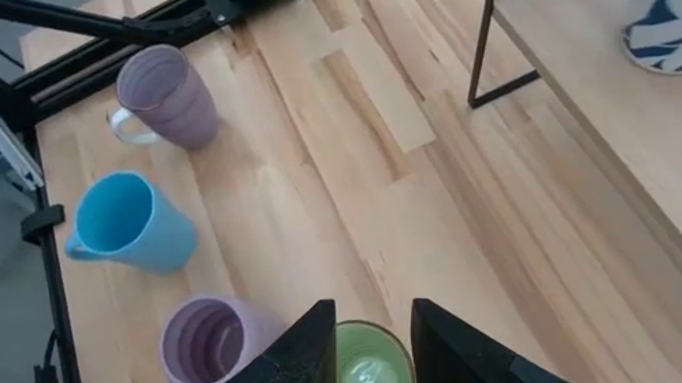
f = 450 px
(1) Would the purple mug at pixel (165, 97) go between two walls 4.1 centimetres apart?
(1) No
(2) Yes
Solution: 1
(2) Let me know the depth of the purple mug at pixel (165, 97).
(1) 26.1 centimetres
(2) 49.6 centimetres
(3) 94.3 centimetres
Solution: 2
